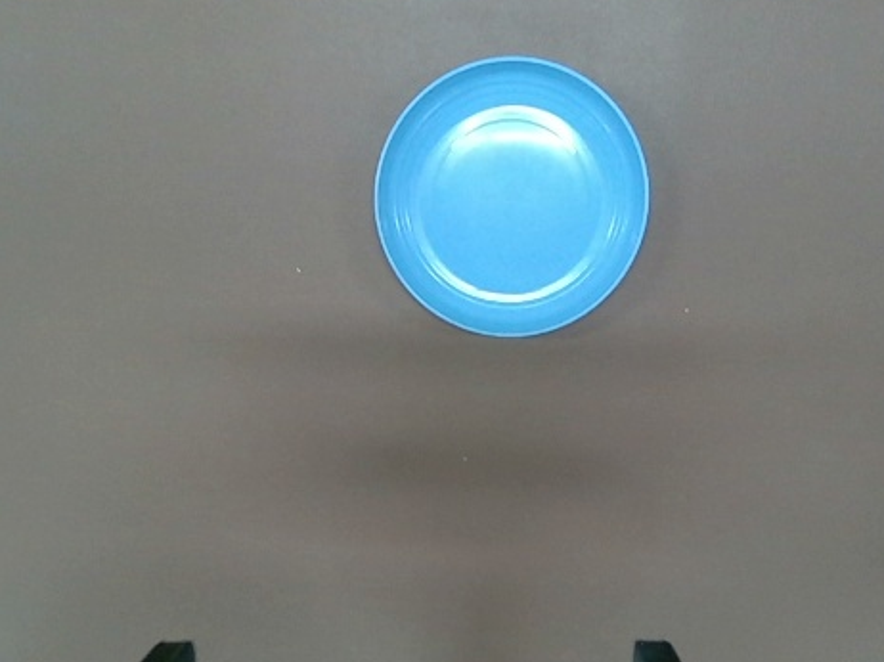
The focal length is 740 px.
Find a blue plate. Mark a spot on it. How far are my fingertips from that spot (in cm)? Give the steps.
Where the fingertips would meet: at (416, 657), depth ≈ 16.4 cm
Blue plate: at (513, 198), depth ≈ 55.1 cm
Forward = object depth - fingertip depth = 55.1 - 16.4 = 38.7 cm
Right of the fingertips ≈ 4.8 cm
Down from the fingertips ≈ -19.6 cm
Total distance = √(forward² + right² + down²) = √(38.7² + 4.8² + (-19.6)²) = 43.6 cm
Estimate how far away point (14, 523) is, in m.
0.647
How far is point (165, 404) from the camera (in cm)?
61.2
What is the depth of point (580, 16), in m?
0.519
